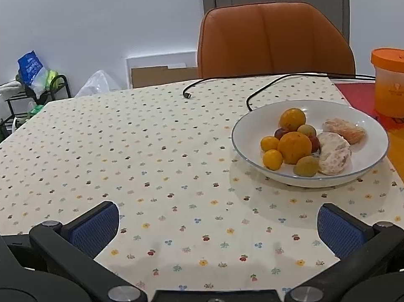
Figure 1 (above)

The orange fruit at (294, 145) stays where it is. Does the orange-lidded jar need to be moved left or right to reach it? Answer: Left.
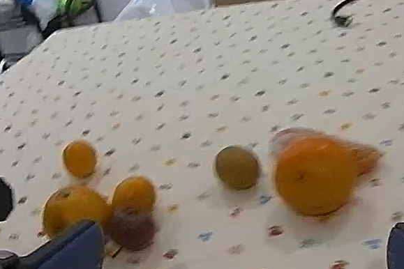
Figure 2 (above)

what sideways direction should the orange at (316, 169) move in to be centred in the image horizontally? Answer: Left.
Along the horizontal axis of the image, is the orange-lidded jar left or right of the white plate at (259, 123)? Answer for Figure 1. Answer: Right.
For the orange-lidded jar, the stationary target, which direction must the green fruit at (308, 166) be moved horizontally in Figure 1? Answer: Right.
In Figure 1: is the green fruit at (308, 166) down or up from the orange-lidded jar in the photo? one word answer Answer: Down.
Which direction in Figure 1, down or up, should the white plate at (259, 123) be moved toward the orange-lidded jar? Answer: Up.
